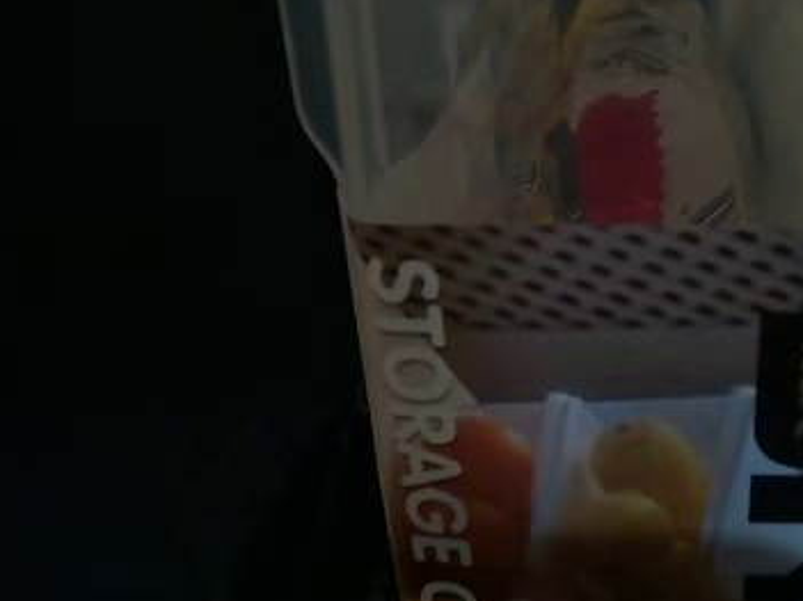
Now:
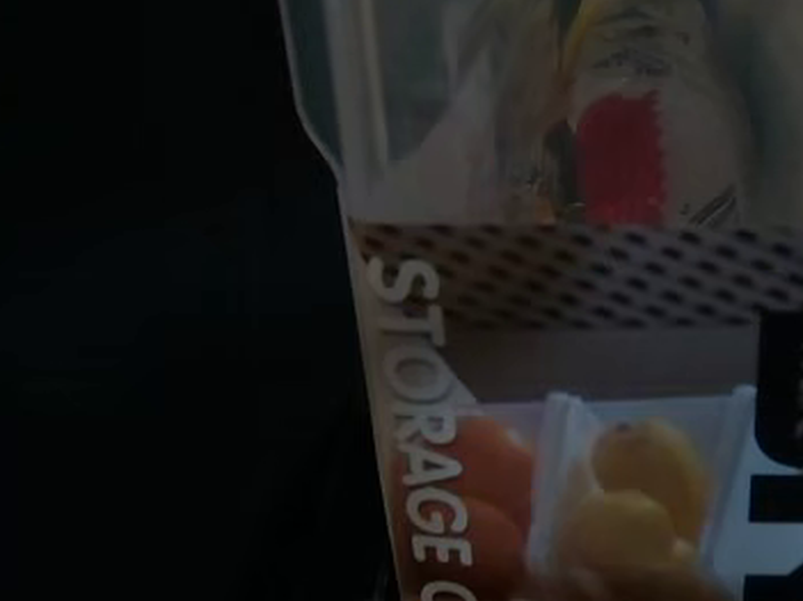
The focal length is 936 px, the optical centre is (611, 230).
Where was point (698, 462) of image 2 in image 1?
moved
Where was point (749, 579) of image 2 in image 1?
moved
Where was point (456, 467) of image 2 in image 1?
moved
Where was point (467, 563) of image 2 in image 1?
moved
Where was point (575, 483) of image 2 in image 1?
moved
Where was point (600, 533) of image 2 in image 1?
moved
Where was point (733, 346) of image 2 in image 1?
moved
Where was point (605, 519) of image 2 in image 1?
moved
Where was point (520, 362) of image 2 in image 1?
moved
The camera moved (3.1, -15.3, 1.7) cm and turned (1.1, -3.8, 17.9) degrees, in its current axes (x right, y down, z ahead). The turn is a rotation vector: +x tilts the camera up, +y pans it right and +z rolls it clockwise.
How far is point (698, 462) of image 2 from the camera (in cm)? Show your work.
Match in image 1: it moved, so can't triangulate
Estimated depth ≈ 6.4 cm
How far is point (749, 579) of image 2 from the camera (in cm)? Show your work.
Match in image 1: it moved, so can't triangulate
Estimated depth ≈ 6.6 cm
